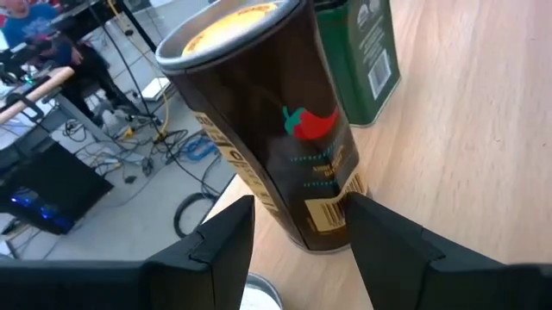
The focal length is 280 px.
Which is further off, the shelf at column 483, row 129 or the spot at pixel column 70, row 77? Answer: spot at pixel column 70, row 77
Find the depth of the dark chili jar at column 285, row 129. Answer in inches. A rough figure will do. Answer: 3
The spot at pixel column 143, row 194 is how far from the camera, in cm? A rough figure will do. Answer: 182
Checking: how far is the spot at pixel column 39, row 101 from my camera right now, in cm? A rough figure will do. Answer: 166
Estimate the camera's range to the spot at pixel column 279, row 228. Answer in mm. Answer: 151
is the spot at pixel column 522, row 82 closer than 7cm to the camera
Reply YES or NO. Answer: NO
